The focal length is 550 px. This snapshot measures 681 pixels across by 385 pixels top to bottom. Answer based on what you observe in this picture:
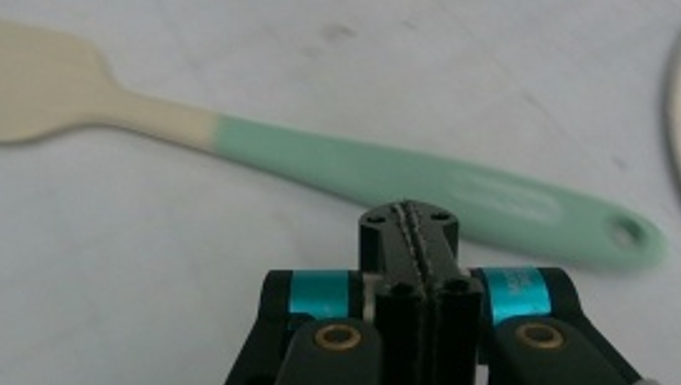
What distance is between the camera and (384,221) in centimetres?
9.1

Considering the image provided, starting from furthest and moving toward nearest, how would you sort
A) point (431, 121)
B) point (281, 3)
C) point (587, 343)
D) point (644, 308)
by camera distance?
point (281, 3) > point (431, 121) > point (644, 308) > point (587, 343)

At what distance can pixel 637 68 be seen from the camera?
14.4 cm

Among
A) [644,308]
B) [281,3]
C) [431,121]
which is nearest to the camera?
[644,308]

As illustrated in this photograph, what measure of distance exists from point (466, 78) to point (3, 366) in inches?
5.11

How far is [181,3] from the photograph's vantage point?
0.172m

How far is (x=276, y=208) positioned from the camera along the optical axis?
13.0 centimetres

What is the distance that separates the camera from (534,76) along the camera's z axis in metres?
0.145

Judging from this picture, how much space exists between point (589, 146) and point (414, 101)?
0.146 ft

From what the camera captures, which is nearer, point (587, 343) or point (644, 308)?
point (587, 343)

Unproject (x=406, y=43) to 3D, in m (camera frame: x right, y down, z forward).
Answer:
(0.019, -0.041, 0.155)

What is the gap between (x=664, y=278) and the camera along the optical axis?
0.371 ft

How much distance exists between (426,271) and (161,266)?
72mm

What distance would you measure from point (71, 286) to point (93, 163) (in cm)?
3.4

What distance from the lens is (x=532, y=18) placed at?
6.16 inches

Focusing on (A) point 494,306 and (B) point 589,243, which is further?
(B) point 589,243

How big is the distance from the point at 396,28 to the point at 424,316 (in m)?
0.107

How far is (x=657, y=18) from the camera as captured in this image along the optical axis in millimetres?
153

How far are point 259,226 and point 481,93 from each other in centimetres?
6.7

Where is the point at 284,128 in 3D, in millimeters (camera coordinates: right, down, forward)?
(-14, -16, 142)

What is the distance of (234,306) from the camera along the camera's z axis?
0.386 ft

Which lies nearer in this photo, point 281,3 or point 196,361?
point 196,361

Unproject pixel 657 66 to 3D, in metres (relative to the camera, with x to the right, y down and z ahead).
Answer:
(0.083, -0.033, 0.144)
